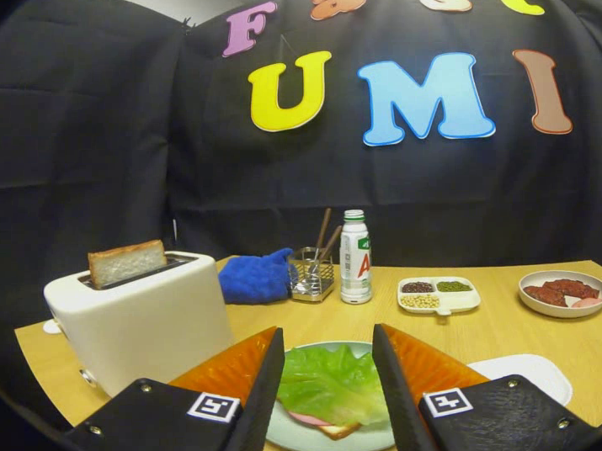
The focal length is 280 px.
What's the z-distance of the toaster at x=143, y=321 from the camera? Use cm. 23.1 cm
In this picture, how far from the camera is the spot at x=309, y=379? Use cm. 25.8 cm
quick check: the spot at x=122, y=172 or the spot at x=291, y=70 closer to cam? The spot at x=291, y=70
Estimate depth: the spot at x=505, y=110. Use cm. 52.1 cm
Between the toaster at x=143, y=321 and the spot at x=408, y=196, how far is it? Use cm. 66.4 cm
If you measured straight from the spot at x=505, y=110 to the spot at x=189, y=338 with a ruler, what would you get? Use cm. 87.3 cm
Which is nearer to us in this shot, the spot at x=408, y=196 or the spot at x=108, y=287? The spot at x=108, y=287
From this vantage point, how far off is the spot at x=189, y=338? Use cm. 28.5 cm
